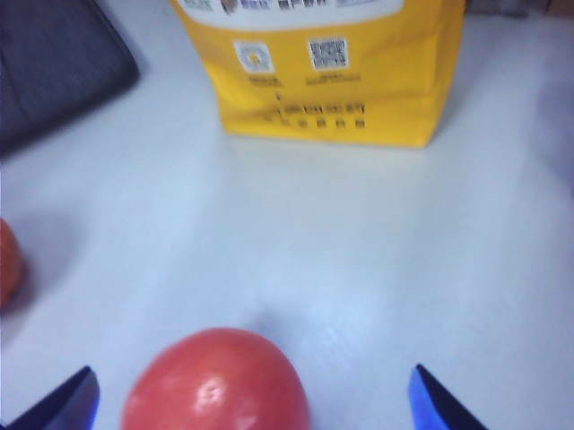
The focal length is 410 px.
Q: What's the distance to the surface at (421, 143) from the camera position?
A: The camera is 0.28m from the surface at (421, 143).
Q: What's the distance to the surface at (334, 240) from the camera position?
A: The camera is 0.25m from the surface at (334, 240).
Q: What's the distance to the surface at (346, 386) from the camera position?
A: The camera is 0.21m from the surface at (346, 386).
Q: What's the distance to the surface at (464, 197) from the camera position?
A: The camera is 0.26m from the surface at (464, 197).
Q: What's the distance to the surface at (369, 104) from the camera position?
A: The camera is 0.25m from the surface at (369, 104).
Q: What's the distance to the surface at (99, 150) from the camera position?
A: The camera is 0.33m from the surface at (99, 150).
